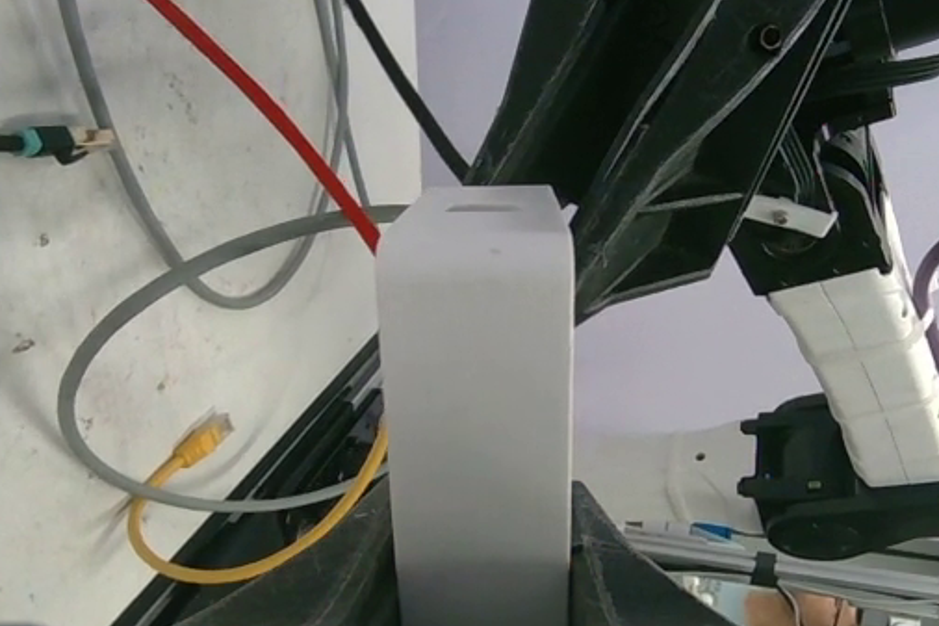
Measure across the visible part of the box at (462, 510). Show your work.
Real size ~ 2.2 cm
Endpoints: (392, 510), (570, 510)
Size in pixels = 570 - 392 = 178 px
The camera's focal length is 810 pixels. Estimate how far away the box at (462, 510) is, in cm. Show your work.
Distance = focal length * real size / size in pixels = 810 * 2.2 / 178 = 10.0 cm
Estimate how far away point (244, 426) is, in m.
0.514
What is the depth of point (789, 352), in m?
0.862
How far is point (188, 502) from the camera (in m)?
0.442
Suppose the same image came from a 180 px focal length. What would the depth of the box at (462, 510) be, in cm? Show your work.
Distance = focal length * real size / size in pixels = 180 * 2.2 / 178 = 2.2 cm
